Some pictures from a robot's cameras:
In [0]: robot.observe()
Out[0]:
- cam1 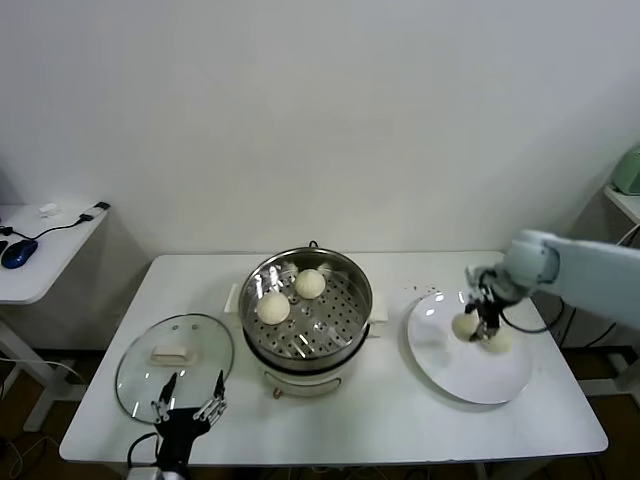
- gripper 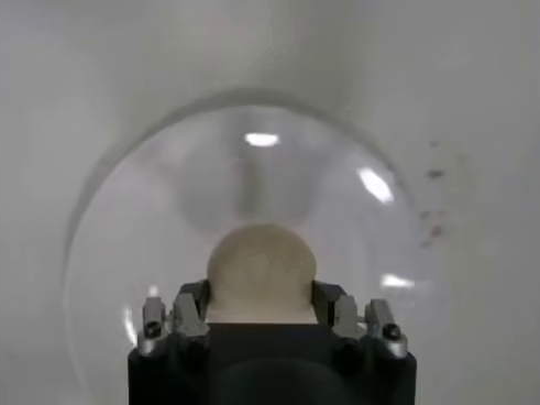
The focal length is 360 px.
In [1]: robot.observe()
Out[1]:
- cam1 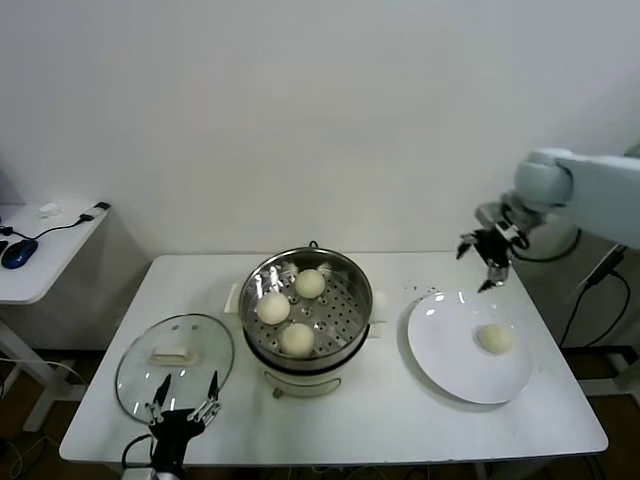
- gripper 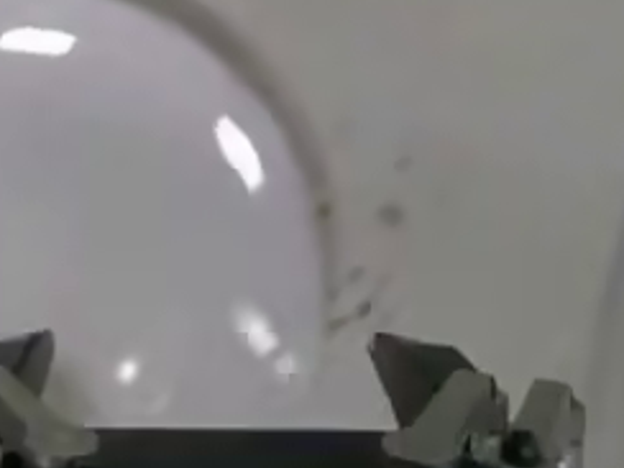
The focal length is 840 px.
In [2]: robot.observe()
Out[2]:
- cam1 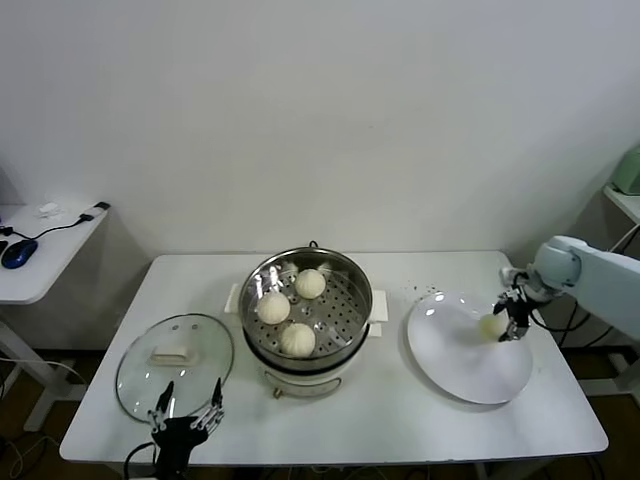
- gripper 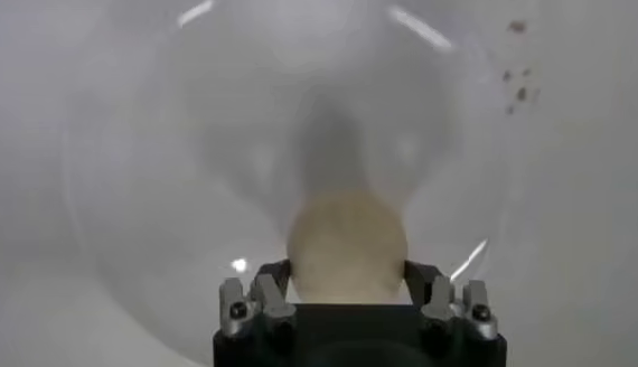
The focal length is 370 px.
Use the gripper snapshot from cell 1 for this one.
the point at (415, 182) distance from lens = 494 mm
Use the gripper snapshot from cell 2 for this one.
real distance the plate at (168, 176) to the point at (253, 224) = 71 mm
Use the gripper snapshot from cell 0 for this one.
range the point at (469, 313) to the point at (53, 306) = 436 mm
